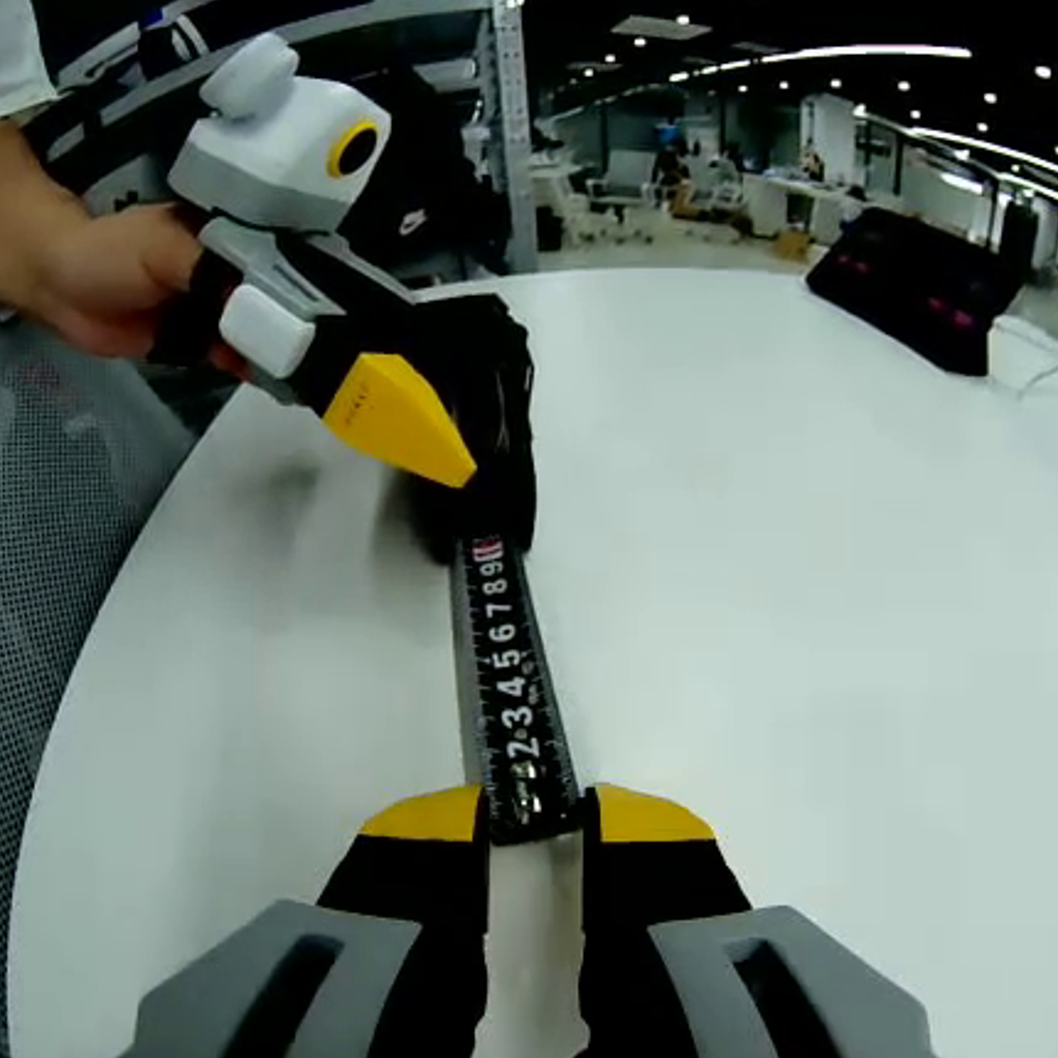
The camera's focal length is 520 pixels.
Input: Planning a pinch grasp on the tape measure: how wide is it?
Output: Close to 2.4 cm.
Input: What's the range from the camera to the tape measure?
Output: Around 13.3 cm.
